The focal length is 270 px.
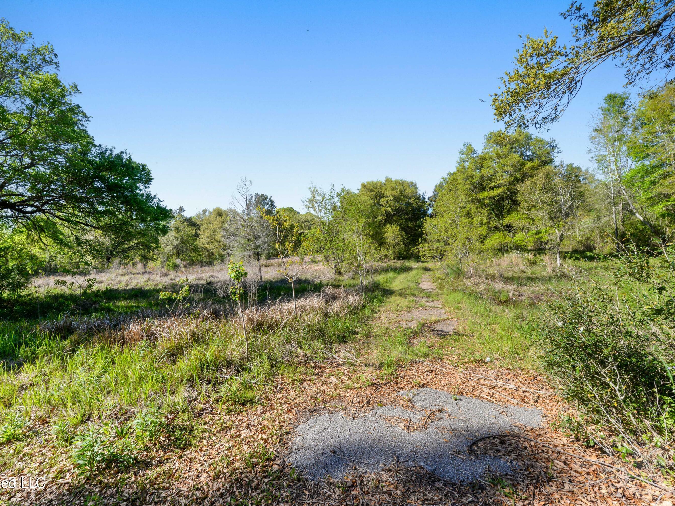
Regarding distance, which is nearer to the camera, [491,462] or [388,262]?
[491,462]

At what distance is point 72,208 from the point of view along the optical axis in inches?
435

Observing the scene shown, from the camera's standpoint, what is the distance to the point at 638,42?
4823 mm

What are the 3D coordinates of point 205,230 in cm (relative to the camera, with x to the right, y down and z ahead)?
(-1797, -300, 3503)

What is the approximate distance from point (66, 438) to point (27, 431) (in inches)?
23.5

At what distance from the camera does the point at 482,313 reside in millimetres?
9215

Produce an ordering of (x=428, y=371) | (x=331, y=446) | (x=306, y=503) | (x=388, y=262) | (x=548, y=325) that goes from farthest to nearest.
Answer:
(x=388, y=262)
(x=428, y=371)
(x=548, y=325)
(x=331, y=446)
(x=306, y=503)

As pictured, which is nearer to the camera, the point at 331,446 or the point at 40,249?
the point at 331,446

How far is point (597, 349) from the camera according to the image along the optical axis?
3.35 metres

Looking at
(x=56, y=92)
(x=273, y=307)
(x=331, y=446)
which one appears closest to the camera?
(x=331, y=446)

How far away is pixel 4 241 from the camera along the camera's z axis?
398 inches

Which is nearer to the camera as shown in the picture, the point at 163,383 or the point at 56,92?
the point at 163,383

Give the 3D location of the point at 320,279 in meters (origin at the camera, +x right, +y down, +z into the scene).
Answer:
(-1.15, 1.69, 16.74)

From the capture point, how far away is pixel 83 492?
246 centimetres

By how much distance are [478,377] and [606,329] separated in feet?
7.32

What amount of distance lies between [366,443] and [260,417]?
60.3 inches

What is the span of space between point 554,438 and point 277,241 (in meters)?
6.77

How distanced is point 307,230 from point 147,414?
1411 cm

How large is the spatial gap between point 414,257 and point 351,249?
2212cm

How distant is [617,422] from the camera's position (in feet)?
9.58

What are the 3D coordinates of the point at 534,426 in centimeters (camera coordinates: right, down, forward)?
(240, 214, 346)

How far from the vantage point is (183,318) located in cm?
689

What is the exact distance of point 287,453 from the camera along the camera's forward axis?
9.95 feet
